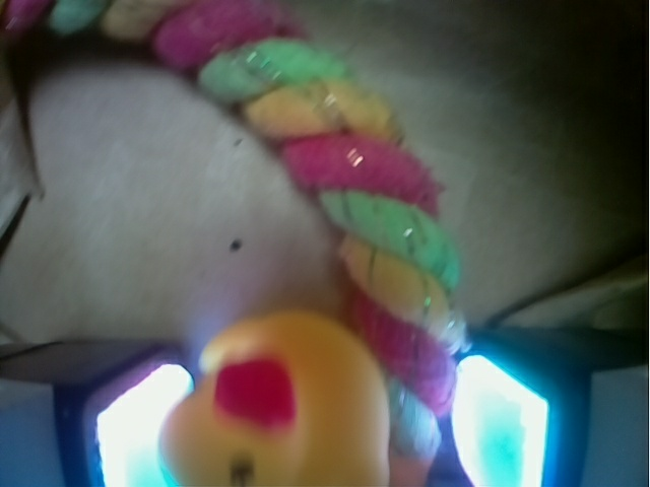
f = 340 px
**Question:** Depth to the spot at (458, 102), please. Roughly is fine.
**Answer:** 7 cm.

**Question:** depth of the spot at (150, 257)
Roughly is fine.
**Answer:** 7 cm.

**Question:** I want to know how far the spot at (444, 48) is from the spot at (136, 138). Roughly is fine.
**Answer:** 7 cm.

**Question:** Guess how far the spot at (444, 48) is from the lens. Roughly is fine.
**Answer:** 6 cm.

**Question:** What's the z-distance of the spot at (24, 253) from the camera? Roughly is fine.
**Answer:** 7 cm.

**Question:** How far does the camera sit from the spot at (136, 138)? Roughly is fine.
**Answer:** 7 cm.

